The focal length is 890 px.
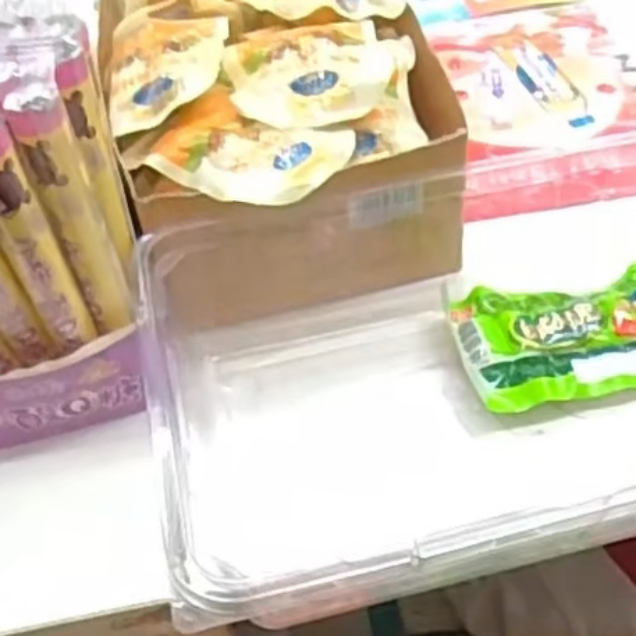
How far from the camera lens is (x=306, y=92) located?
0.377 m

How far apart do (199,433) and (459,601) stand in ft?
1.188

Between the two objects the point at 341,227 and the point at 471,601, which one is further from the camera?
the point at 471,601

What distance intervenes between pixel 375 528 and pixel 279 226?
126 mm

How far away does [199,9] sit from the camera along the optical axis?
467 millimetres

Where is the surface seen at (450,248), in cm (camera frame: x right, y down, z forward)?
(6.2, -3.3, 41.6)

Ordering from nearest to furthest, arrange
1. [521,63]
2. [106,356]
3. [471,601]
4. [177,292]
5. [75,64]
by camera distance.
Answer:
[75,64]
[106,356]
[177,292]
[521,63]
[471,601]

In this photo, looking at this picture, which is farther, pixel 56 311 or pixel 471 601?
pixel 471 601

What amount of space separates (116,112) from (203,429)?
149 mm

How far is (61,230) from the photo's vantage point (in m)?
0.318

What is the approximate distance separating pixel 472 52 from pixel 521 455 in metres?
0.301

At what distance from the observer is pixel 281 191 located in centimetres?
34.9

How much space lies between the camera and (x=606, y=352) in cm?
36.6

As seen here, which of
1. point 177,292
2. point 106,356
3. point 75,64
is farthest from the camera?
point 177,292

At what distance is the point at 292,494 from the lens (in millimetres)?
349

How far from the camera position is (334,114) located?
0.374 metres

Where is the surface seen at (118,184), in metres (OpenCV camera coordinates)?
(-0.079, -0.053, 0.352)

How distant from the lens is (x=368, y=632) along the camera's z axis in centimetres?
63.4

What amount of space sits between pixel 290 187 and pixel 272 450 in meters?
0.106

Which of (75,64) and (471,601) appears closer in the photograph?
(75,64)

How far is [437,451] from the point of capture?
36.2 cm

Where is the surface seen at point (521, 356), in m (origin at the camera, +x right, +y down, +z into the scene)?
(0.084, 0.016, 0.366)

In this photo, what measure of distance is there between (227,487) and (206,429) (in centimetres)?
2.8
